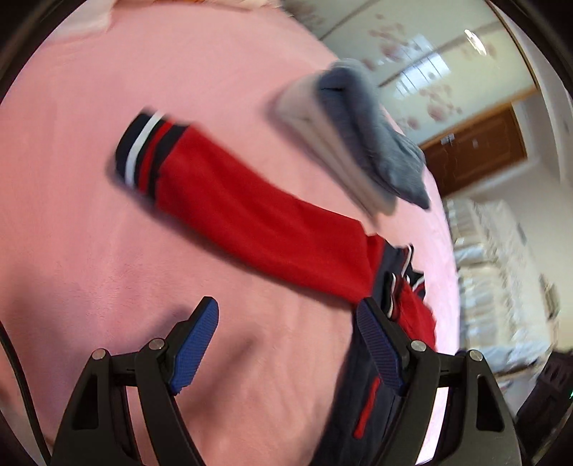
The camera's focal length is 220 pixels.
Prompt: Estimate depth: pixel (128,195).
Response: 5.1 inches.

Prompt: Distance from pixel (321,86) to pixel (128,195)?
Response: 9.4 inches.

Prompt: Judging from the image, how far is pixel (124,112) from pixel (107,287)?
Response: 6.3 inches.

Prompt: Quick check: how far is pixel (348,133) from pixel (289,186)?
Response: 4.4 inches.

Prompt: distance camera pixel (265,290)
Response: 7.2 inches.

